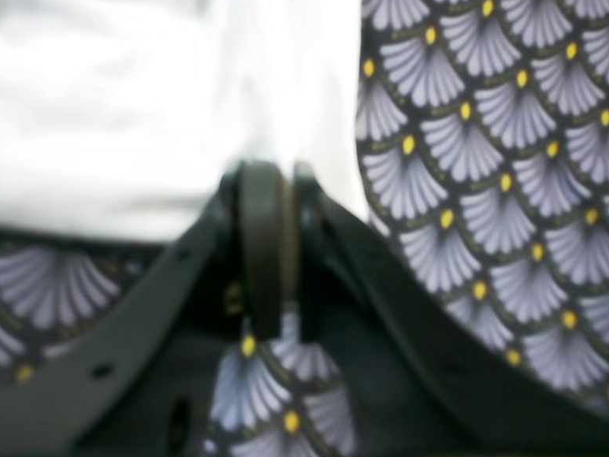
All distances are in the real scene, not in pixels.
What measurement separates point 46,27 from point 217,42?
0.044 meters

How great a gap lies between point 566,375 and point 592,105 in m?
0.099

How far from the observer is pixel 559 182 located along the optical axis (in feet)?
0.527

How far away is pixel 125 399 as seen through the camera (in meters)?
0.053

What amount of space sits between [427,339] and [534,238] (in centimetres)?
11.5

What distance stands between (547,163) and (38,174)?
0.165m

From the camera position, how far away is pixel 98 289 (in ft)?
0.384

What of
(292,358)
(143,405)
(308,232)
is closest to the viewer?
(143,405)

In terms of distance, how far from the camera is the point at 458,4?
0.499ft

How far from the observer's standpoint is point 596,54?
165 mm

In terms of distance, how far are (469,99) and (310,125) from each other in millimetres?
64

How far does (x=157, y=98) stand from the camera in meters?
0.115

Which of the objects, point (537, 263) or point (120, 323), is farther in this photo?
point (537, 263)

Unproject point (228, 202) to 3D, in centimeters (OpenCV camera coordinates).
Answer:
(-1.7, -0.6, 9.7)

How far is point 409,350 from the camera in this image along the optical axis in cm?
6.2

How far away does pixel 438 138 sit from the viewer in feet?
0.487

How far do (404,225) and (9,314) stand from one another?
4.66 inches

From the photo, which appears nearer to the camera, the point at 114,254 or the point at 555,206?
the point at 114,254

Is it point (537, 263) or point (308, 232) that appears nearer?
point (308, 232)

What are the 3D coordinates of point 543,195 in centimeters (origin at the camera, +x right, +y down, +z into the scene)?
(8.5, -1.2, 15.9)

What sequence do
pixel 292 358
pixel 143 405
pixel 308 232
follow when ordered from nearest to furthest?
pixel 143 405, pixel 308 232, pixel 292 358

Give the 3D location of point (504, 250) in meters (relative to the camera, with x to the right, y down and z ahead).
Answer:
(0.070, 0.008, 0.155)

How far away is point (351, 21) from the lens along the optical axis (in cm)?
13.3
